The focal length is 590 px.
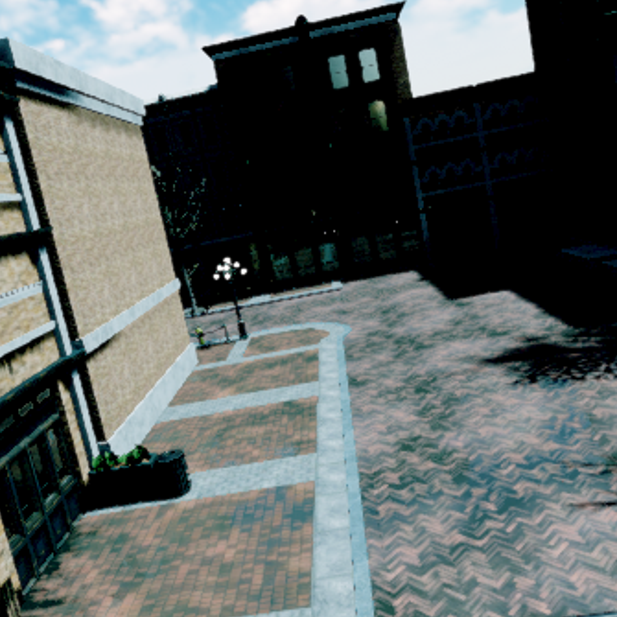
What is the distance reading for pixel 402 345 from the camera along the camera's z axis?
21.1m

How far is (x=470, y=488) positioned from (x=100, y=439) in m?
8.79

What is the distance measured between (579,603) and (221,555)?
5655 mm

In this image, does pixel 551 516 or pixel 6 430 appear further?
pixel 6 430

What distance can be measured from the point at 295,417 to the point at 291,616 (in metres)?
7.55

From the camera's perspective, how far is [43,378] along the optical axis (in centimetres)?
1170

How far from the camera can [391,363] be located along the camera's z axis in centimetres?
1937

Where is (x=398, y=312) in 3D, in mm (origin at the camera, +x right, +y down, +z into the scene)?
(3909, 110, 26009)

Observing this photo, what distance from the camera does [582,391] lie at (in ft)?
47.9

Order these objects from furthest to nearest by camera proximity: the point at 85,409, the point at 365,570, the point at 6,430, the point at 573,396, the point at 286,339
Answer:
the point at 286,339 > the point at 573,396 > the point at 85,409 > the point at 6,430 > the point at 365,570

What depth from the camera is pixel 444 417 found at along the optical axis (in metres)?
14.7

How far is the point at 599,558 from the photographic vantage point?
8.95 m

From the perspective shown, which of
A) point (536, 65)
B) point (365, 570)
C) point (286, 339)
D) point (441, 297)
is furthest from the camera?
point (536, 65)

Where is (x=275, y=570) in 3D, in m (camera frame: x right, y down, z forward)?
(-0.56, 4.26, 9.90)

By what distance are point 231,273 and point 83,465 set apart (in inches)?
526

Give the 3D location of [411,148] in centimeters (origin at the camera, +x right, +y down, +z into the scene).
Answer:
(592, -932, 3387)

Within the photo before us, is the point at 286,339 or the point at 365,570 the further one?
the point at 286,339

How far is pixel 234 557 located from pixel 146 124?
3404cm

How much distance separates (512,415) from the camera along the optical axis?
14.0 metres

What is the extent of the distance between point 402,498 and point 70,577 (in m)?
6.24

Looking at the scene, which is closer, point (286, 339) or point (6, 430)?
point (6, 430)

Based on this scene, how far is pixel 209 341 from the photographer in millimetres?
26911

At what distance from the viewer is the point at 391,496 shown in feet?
38.2
